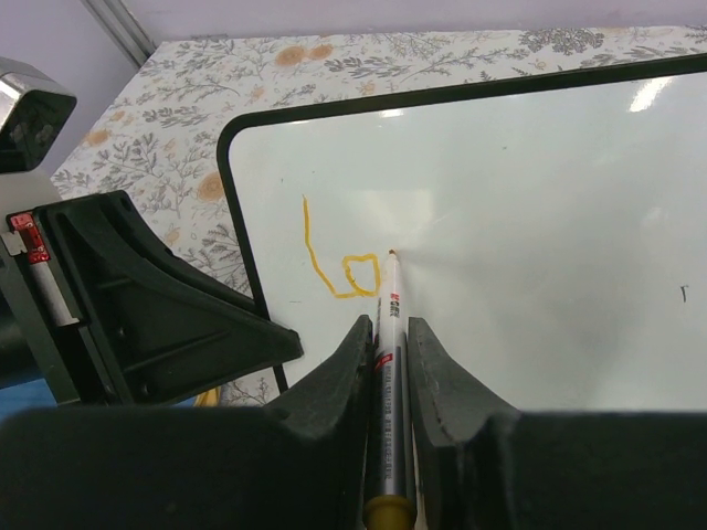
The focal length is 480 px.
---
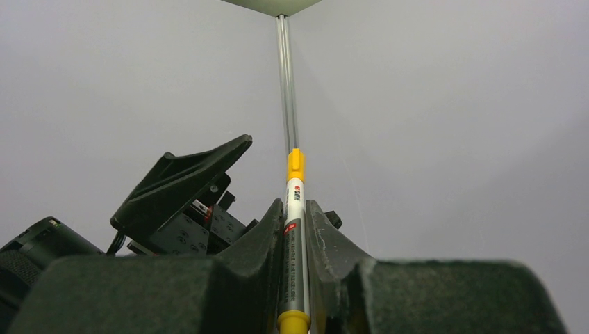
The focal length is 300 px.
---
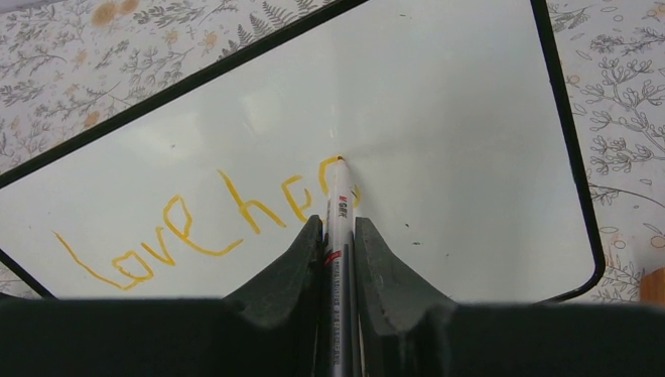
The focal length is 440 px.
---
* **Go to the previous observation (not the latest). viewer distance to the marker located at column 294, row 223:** 134 millimetres
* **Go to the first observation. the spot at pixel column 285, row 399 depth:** 86 millimetres
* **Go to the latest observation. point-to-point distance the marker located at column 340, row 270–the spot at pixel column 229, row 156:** 111 millimetres
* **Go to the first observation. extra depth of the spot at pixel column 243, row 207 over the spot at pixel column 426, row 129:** 32 millimetres
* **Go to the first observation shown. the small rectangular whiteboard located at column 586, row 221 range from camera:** 184 millimetres
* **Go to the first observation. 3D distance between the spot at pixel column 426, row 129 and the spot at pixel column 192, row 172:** 390 millimetres
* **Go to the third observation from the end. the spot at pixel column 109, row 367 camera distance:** 217 millimetres
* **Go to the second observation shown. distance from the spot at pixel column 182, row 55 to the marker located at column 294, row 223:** 691 millimetres
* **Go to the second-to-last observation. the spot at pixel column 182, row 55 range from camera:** 700 millimetres
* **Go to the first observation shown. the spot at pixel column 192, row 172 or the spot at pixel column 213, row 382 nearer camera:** the spot at pixel column 213, row 382
